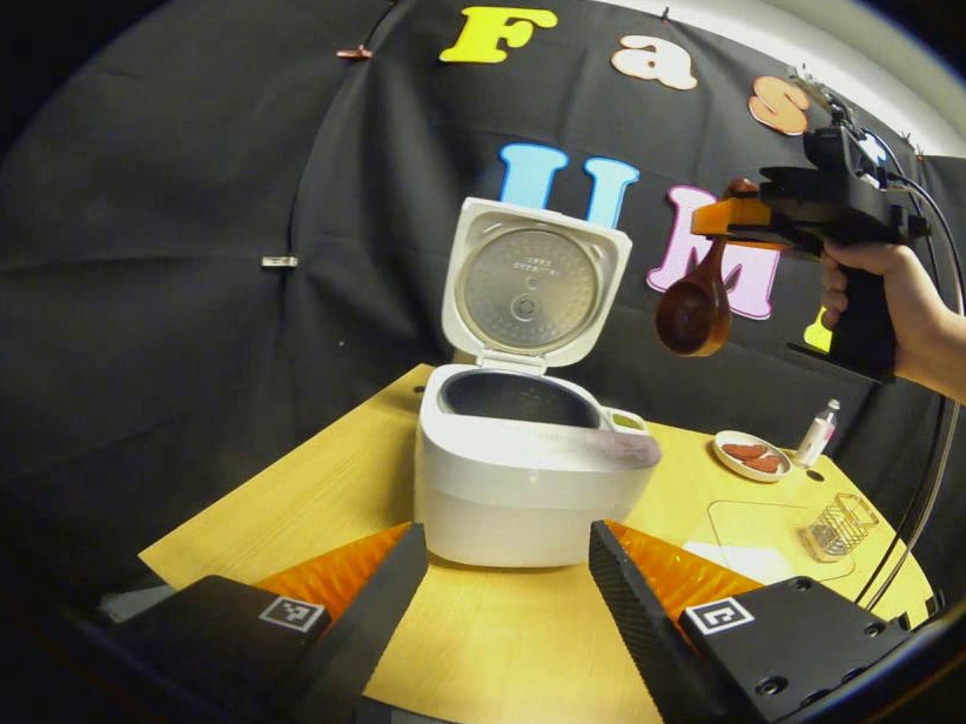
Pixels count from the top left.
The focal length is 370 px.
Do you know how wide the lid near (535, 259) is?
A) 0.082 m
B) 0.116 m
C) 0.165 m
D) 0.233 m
D)

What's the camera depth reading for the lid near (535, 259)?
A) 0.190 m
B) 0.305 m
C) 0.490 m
C)

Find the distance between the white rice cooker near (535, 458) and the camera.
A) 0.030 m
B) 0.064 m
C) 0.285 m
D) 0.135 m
C)

